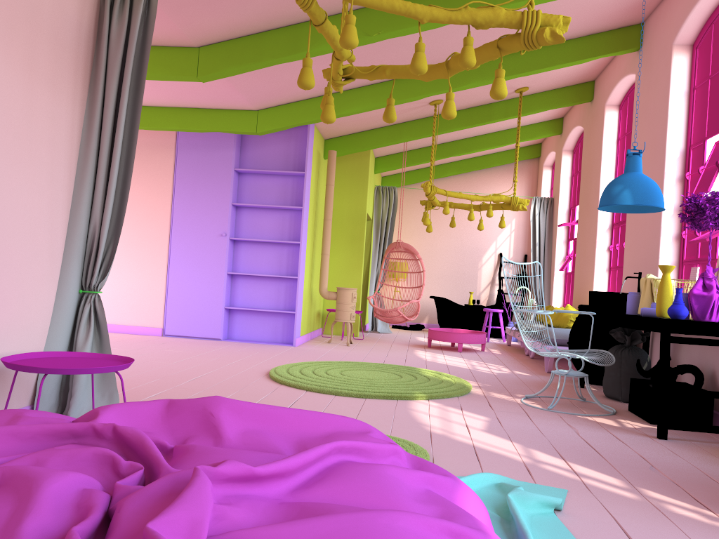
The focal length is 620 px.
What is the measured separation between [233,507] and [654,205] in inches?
183

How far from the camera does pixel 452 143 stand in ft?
37.4

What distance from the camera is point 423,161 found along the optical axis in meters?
11.4

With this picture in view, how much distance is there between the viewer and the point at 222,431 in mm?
2029

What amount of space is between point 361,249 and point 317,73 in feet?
13.5

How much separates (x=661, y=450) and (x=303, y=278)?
5.52 metres

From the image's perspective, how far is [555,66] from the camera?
728 centimetres

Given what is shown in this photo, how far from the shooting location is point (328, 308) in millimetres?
10504

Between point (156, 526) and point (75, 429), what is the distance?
79 centimetres

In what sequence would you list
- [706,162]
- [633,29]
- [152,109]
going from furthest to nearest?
[152,109]
[633,29]
[706,162]

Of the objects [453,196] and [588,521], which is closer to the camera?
[588,521]

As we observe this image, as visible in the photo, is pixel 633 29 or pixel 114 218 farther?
pixel 633 29

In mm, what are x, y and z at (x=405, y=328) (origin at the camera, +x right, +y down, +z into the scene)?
(949, 1061, 12843)

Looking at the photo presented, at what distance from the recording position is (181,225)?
8.48m

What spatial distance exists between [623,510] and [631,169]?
3.33 meters

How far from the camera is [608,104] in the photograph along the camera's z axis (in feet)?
28.1

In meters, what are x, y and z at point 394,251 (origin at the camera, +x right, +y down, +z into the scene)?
(0.57, -0.41, 10.12)

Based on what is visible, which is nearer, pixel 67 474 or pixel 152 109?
pixel 67 474

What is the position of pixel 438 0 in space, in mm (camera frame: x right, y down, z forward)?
(683, -2390, 5384)

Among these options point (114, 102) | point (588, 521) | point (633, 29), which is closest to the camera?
point (588, 521)

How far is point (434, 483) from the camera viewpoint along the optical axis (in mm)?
2002

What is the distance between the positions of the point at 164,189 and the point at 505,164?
7.69m

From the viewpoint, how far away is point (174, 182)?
8531mm
